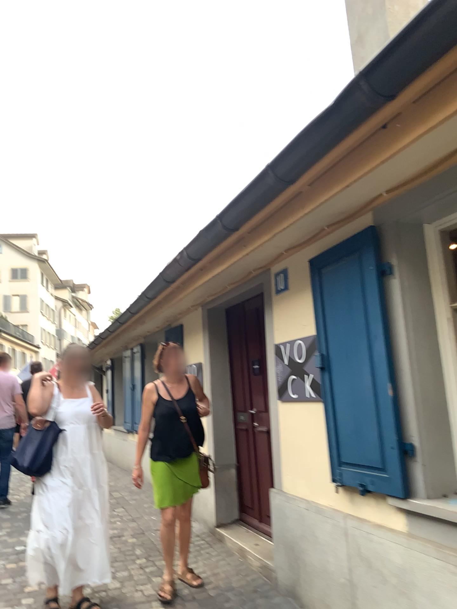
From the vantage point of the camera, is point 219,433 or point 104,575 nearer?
point 104,575

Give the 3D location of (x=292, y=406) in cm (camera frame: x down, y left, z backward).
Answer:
(65, -40, -318)

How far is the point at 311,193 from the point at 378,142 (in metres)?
0.50

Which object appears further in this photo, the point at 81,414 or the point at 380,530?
the point at 81,414

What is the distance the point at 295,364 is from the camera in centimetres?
319

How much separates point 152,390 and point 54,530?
1103mm

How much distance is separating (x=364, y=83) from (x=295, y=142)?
1.50ft

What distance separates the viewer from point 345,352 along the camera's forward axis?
2629mm

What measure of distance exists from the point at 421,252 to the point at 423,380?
595 mm

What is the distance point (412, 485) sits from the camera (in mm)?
2193

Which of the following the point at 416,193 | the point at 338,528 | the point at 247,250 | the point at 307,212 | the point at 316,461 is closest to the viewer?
the point at 416,193

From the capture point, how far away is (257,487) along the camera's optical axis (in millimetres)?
4348

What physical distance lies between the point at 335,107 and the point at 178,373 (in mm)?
2320

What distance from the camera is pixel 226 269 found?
3734 mm

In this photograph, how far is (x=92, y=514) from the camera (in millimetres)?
3258

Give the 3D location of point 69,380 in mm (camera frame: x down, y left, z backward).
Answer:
(504, 1038, -3293)

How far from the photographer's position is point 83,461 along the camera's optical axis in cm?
323

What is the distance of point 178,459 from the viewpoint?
3.56m

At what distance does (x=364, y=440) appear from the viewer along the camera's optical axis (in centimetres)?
244

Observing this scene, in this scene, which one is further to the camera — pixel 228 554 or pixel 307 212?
pixel 228 554

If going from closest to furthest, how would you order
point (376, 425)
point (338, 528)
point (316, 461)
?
point (376, 425) < point (338, 528) < point (316, 461)

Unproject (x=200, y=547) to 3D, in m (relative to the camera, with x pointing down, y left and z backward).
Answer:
(2.01, 0.24, -4.18)

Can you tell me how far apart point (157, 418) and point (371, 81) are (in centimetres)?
267
